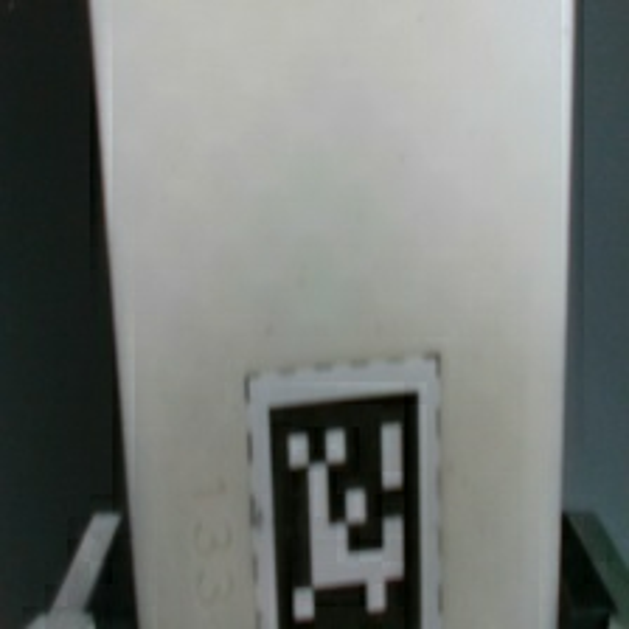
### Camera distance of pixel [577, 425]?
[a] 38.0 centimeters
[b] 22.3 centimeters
b

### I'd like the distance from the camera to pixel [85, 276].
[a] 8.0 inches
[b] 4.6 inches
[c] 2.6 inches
a

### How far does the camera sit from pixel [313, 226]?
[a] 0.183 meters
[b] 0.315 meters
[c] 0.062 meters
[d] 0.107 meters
c

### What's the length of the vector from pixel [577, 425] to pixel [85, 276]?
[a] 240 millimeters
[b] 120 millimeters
a

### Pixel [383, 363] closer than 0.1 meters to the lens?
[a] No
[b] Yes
b

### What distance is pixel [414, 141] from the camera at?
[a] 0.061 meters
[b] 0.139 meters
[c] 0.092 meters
a

